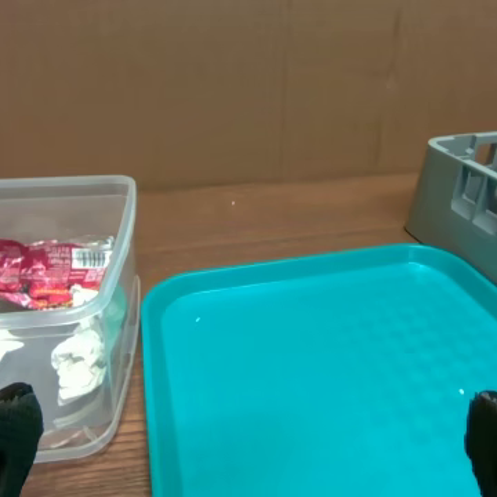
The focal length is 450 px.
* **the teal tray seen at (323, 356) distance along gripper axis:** 8 in
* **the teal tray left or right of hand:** Right
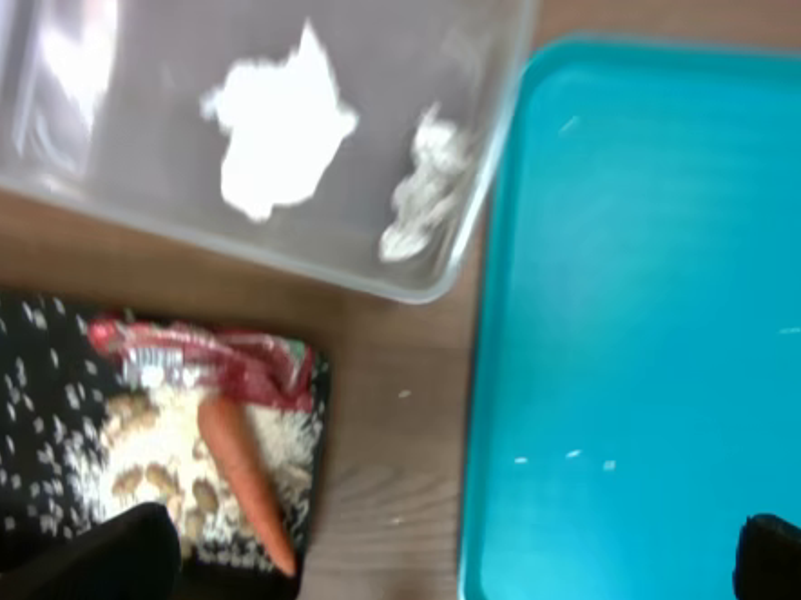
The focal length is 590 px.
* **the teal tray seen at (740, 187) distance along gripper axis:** 13 in
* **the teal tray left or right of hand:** Right
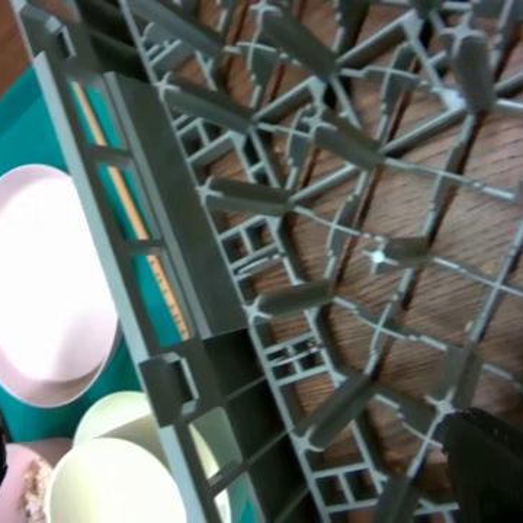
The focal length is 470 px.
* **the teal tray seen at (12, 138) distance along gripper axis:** 13 in
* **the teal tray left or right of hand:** Left
